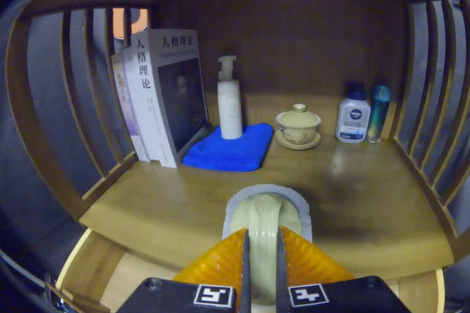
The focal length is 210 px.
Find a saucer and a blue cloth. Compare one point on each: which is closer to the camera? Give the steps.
Saucer: at (278, 135), depth ~ 41.7 cm
Blue cloth: at (215, 153), depth ~ 35.9 cm
Compare the depths: 35.9 < 41.7
Answer: blue cloth
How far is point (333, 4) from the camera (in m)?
0.30
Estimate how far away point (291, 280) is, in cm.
7.6
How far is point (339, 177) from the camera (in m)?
0.32
